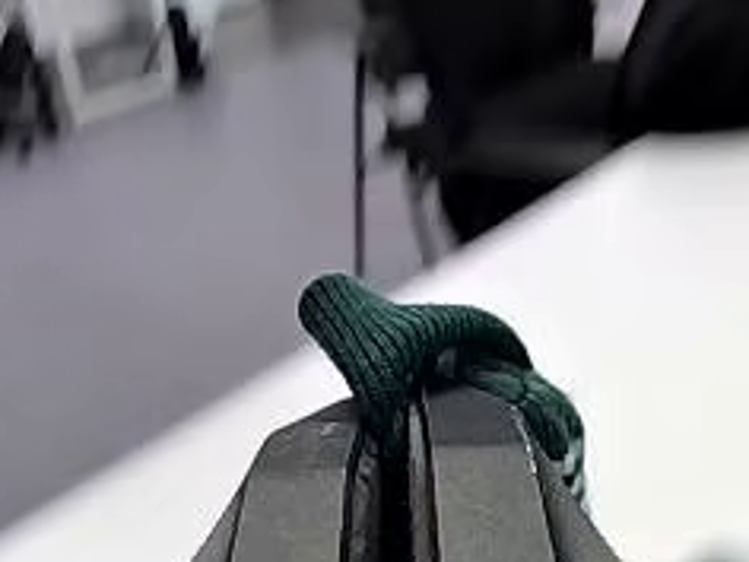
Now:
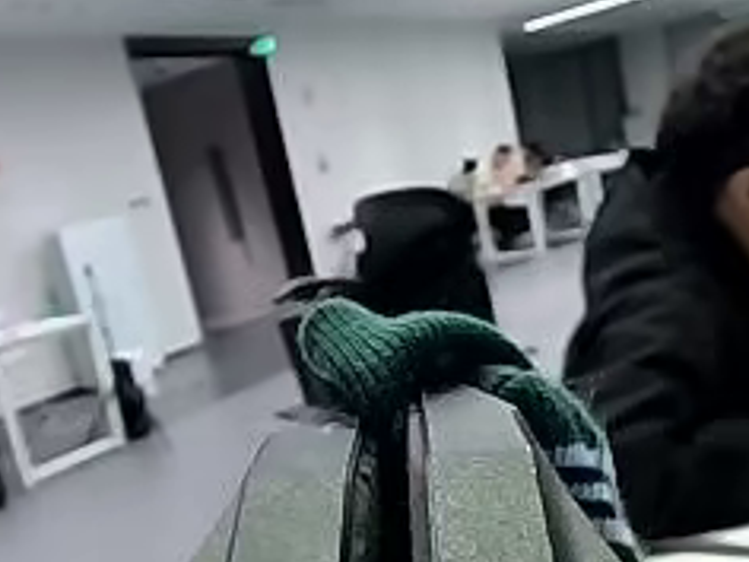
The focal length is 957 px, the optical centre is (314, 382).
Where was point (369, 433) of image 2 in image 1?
on the gripper
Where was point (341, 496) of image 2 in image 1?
on the gripper
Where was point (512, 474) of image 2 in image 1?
on the gripper
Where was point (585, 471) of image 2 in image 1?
on the gripper
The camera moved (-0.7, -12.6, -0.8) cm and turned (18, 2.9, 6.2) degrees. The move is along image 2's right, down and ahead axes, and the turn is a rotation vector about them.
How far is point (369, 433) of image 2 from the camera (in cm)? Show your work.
In image 1: it moves with the camera, so can't triangulate
Estimated depth ≈ 9.1 cm
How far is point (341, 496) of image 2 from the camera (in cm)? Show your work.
In image 1: it moves with the camera, so can't triangulate
Estimated depth ≈ 7.8 cm
